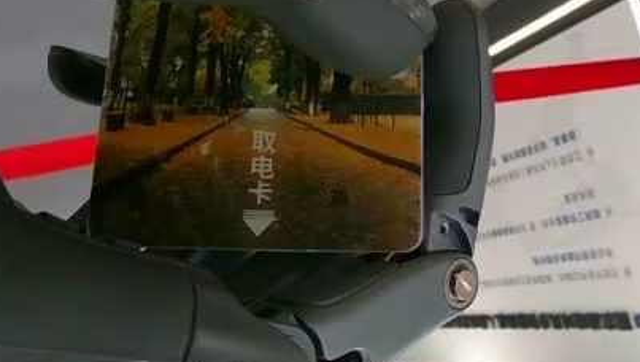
Query: What distance separates pixel [602, 356] from the camera?
Result: 3.30 m.
Query: What distance separates pixel [515, 169] from the camera?
Result: 3.66 m.
Query: What distance separates pixel [621, 351] from the camera?
Result: 3.19 m.
Query: What distance separates pixel [634, 23] from the camera?
Result: 2.75 m.
Query: What distance separates pixel [548, 342] from the camera?
Result: 3.63 m.
